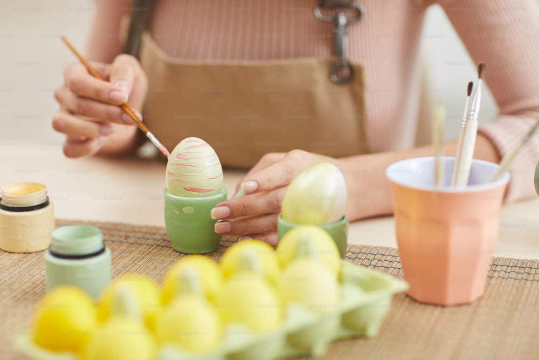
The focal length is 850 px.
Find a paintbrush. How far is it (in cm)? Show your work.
Location: (470, 133)
Endpoints: (461, 185), (482, 62)
Size in the image = √((482 − 461)² + (185 − 62)²) = 125 px
True size ≈ 9.1 cm
Distance from the camera = focal length × true size / size in the image = 850 × 9.1 / 125 = 61.9 cm
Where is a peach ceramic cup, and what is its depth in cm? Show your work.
Location: (446, 228)
Endpoints: (442, 158), (451, 305)
Size in the image = √((451 − 442)² + (305 − 158)²) = 147 px
True size ≈ 10.4 cm
Distance from the camera = focal length × true size / size in the image = 850 × 10.4 / 147 = 60.1 cm
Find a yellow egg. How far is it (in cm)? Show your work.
Location: (64, 319)
Endpoints: (49, 349), (80, 289)
Size in the image = √((80 − 49)² + (349 − 289)²) = 68 px
True size ≈ 4.2 cm
Distance from the camera = focal length × true size / size in the image = 850 × 4.2 / 68 = 52.5 cm
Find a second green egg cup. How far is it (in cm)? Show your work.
Location: (330, 228)
Endpoints: (277, 224), (347, 236)
Size in the image = √((347 − 277)² + (236 − 224)²) = 71 px
True size ≈ 5.4 cm
Distance from the camera = focal length × true size / size in the image = 850 × 5.4 / 71 = 64.6 cm
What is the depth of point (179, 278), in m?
0.540
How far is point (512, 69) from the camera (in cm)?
92.1
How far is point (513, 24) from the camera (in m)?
0.918
